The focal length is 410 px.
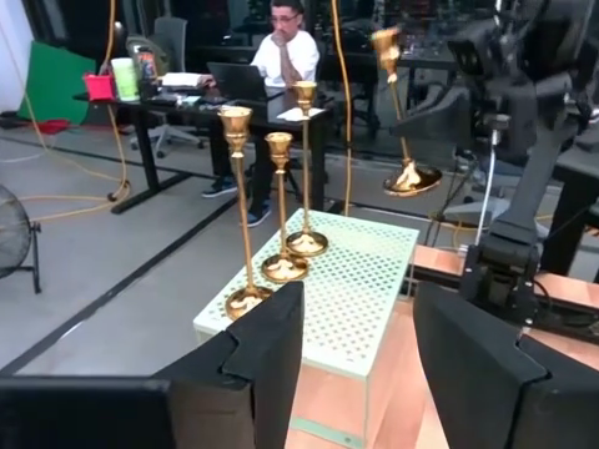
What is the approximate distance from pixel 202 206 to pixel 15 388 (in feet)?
9.888

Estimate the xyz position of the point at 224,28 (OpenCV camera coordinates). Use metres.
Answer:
(-0.697, -1.825, 3.789)

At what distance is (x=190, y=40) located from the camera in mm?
3897

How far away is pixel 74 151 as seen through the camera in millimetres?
4040

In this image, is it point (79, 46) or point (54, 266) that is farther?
point (79, 46)

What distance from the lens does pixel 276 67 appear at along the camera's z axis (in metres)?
2.635

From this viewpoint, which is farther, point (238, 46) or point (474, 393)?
point (238, 46)

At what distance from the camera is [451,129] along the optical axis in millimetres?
413

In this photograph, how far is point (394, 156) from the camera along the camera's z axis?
3617 mm

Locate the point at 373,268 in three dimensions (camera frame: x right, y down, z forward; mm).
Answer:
(107, 64, 574)

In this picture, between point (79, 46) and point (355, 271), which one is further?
point (79, 46)

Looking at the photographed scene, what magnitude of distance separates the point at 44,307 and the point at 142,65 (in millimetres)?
1507

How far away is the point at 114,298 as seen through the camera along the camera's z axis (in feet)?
6.814

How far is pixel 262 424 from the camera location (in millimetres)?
64

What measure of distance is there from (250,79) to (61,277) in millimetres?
1489

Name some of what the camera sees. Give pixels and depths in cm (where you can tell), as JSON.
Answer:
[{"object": "green shelf", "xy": [348, 293], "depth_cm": 52.7}, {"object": "gold holder", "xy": [413, 178]}]

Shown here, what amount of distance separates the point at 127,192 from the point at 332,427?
9.960 ft

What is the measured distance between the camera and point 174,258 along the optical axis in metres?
2.387
